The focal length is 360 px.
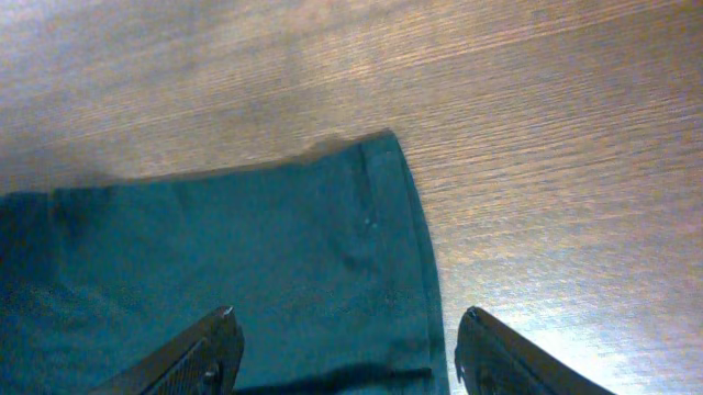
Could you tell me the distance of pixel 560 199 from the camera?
0.745 feet

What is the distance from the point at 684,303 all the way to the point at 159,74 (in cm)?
38.9

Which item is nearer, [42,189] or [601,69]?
[601,69]

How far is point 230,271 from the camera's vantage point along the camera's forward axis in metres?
0.252

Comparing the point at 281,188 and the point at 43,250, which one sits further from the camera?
the point at 43,250

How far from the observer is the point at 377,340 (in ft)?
0.767

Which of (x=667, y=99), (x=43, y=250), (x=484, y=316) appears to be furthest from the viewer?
(x=43, y=250)

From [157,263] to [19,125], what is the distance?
0.562ft

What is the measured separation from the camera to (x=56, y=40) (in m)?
0.294

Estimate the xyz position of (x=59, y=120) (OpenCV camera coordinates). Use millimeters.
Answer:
(-233, -62, 285)

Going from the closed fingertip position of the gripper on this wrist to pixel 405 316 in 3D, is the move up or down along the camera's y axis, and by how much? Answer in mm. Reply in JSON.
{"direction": "down", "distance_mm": 44}

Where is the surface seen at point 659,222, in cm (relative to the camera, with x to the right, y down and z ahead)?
(19.2, 1.6, 21.8)

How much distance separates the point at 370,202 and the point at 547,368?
185 millimetres

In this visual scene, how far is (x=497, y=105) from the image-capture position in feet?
0.783

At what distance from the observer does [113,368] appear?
0.258 metres

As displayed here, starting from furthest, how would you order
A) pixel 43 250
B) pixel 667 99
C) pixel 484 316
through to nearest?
pixel 43 250 → pixel 667 99 → pixel 484 316

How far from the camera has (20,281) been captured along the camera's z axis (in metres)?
0.275

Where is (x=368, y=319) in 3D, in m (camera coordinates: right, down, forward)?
(0.013, 0.082, 0.236)

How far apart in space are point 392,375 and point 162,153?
230 millimetres

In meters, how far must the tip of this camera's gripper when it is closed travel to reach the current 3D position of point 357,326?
0.151

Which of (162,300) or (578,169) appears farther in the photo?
(162,300)

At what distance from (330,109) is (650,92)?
209 mm

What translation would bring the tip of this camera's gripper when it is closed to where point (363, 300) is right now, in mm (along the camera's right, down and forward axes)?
(10, 34, 143)

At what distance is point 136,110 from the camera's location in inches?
10.88

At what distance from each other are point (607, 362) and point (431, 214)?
0.452 feet

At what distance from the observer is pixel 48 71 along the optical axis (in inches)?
11.47

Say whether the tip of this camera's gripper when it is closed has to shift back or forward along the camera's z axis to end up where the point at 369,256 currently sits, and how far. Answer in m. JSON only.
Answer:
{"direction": "forward", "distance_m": 0.145}
